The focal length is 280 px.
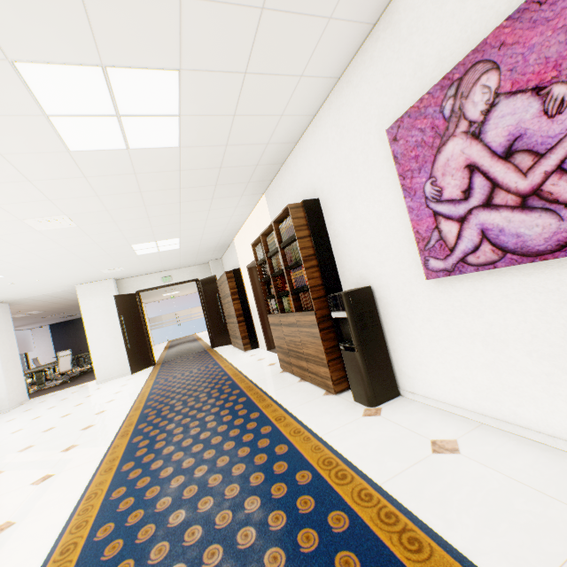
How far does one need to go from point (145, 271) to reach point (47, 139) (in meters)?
7.04

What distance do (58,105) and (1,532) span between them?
10.6 ft

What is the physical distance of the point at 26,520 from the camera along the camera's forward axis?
2.21 m

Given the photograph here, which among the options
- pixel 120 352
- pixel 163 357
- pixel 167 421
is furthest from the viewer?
pixel 163 357

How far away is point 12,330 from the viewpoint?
28.0 feet

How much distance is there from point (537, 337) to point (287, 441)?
1911 mm

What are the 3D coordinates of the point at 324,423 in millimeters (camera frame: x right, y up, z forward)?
(372, -1267, 2559)

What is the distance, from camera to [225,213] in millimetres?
5418

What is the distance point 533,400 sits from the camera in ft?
5.51

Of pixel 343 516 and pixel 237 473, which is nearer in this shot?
pixel 343 516

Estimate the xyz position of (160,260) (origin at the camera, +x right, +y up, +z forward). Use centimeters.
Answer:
(-349, 64, 806)

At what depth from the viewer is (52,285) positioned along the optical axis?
7.79 meters

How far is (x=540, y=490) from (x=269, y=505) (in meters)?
1.41

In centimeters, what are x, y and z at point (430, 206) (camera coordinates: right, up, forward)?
(101, 53, 196)

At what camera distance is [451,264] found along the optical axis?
6.26 feet

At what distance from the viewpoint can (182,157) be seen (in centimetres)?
321

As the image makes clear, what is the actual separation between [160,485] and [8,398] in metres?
8.56

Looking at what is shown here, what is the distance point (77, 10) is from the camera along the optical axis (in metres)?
1.55

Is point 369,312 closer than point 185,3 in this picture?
No

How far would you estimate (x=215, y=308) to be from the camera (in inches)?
385

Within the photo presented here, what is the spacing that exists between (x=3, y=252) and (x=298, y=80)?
5352 millimetres

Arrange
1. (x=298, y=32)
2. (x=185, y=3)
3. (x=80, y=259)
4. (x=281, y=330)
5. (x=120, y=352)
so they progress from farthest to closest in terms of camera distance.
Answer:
1. (x=120, y=352)
2. (x=80, y=259)
3. (x=281, y=330)
4. (x=298, y=32)
5. (x=185, y=3)

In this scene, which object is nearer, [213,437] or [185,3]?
[185,3]
